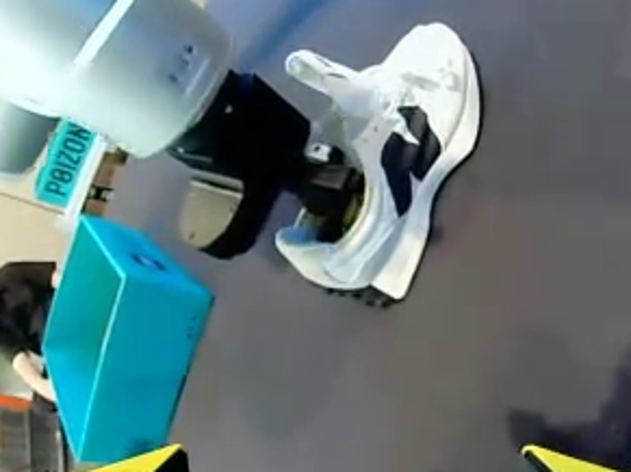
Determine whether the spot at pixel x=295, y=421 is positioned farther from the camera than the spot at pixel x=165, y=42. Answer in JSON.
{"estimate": true}
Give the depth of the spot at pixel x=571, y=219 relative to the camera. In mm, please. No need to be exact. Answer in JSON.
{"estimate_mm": 325}
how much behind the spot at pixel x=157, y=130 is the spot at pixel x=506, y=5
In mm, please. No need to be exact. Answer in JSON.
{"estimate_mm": 192}
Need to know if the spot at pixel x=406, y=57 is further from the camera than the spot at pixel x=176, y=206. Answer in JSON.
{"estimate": false}
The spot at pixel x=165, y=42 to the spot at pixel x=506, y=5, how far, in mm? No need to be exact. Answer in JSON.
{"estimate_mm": 390}
